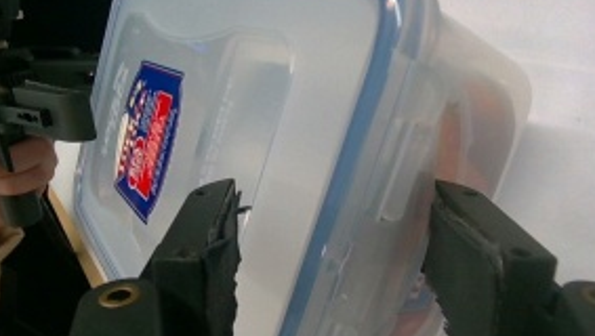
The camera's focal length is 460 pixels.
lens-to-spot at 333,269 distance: 0.085 meters
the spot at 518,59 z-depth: 0.167 meters
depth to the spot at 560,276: 0.133 meters
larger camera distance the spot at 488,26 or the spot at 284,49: the spot at 488,26
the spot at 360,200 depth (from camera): 0.084 meters
